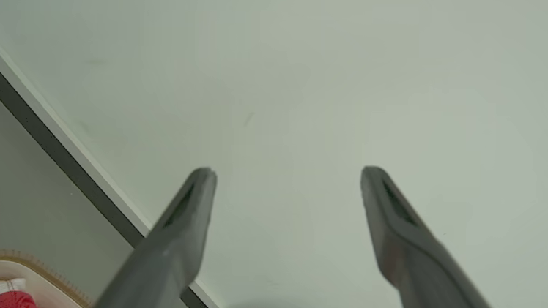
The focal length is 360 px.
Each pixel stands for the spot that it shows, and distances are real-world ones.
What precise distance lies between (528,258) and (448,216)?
0.227 m

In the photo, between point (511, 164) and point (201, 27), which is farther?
point (511, 164)

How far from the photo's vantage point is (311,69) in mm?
581

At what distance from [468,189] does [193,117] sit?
0.532 metres

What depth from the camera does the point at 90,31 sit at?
1.845 feet

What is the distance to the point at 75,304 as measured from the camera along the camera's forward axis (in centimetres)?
44.8

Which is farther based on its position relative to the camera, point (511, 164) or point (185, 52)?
point (511, 164)

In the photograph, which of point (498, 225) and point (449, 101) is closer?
point (449, 101)

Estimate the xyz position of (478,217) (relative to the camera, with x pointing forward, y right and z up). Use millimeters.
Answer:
(708, 409, -128)

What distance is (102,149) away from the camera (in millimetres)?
665

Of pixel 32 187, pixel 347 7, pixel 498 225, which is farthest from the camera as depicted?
pixel 498 225

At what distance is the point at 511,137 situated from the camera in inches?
24.60

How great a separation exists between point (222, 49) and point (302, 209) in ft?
1.123

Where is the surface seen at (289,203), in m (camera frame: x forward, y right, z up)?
(0.707, 0.030, -0.096)

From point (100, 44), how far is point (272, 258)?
1.737 feet

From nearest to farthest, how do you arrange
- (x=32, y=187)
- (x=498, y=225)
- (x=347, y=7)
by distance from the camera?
(x=347, y=7), (x=32, y=187), (x=498, y=225)

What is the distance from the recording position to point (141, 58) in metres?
0.580

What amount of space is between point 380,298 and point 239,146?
494 mm

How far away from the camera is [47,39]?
22.46 inches

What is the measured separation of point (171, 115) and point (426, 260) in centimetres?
59.9

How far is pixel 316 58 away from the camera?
0.573m

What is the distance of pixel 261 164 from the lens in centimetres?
66.8

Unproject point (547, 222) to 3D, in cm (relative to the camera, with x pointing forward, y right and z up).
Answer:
(70.7, 55.6, -14.0)
